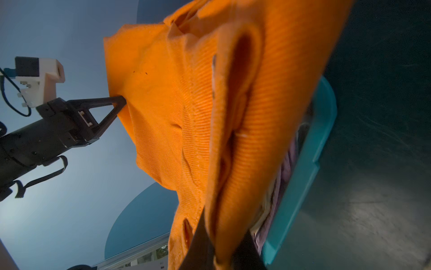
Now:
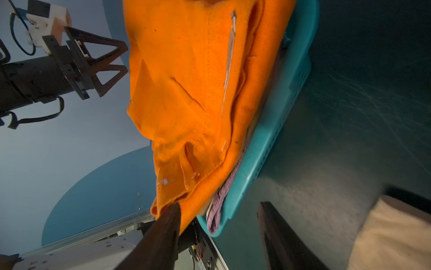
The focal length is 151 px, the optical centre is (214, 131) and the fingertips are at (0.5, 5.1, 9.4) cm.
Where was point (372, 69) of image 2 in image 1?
[405, 118]
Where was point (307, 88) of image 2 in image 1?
[336, 130]
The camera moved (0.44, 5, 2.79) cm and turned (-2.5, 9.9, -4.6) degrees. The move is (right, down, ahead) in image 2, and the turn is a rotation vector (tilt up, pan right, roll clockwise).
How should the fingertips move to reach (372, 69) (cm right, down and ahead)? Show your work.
Match in image 1: (405, 118)
Lens distortion: small
Without the rotation = (405, 118) rotated by (2.5, -9.9, 4.6) degrees = (350, 126)
Parallax in y = 126 - 69 = 57 px
Pixels from centre = 126 - 131 = -5 px
Depth = (focal length · move down - pixels from centre · move ahead) / parallax = (151 · 5 - (-5) · 2.79) / 57 = (755 - (-13.95)) / 57 = 768.95 / 57 = 13.5 cm
Right of the camera ≈ 14.2 cm
Down from the camera ≈ -5.2 cm
From the fingertips = (right, down, depth) - fingertips = (14.2, -5.2, 13.5) - (0.5, 5.1, 9.4) = (13.7, -10.3, 4.1) cm
Is that point where the fingertips would close? no
